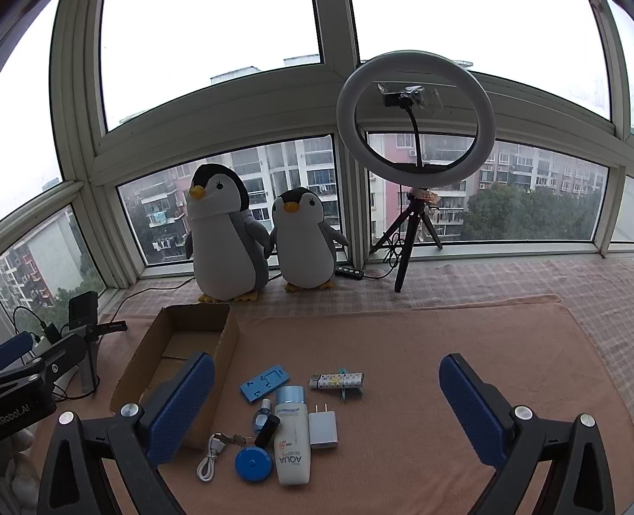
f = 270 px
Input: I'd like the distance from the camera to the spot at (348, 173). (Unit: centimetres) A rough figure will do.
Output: Looks like 53 centimetres.
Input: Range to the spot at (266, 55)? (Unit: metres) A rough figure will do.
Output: Approximately 0.43 metres.
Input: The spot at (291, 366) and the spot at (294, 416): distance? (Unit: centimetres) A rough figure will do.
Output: ~11 centimetres
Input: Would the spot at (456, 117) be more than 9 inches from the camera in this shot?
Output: yes
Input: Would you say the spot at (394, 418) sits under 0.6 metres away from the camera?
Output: yes
